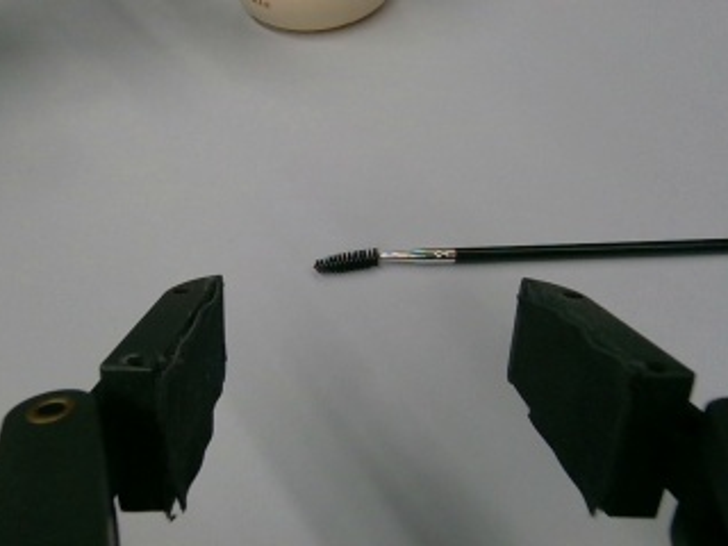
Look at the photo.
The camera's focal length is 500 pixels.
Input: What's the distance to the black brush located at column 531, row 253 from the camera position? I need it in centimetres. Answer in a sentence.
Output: From where the picture was taken, the black brush located at column 531, row 253 is about 20.2 cm away.
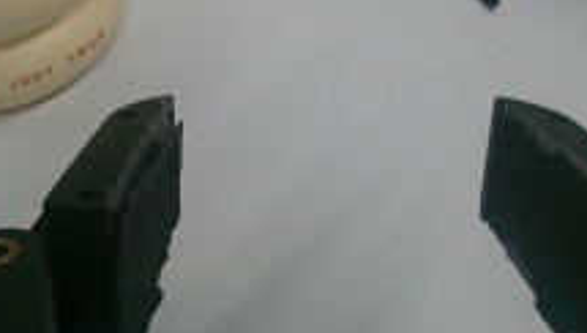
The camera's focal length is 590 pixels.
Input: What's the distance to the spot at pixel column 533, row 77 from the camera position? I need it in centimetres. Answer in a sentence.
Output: From where the picture was taken, the spot at pixel column 533, row 77 is about 25.7 cm away.
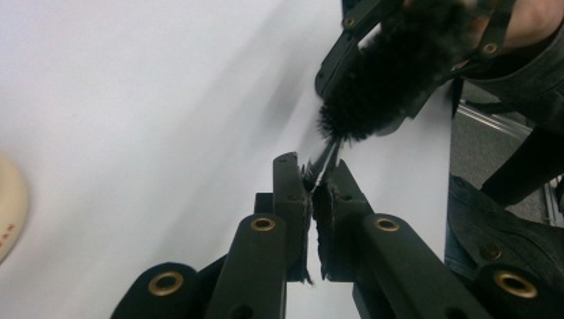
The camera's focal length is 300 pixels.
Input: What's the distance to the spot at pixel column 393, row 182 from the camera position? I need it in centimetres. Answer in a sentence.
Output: From where the picture was taken, the spot at pixel column 393, row 182 is about 24.7 cm away.
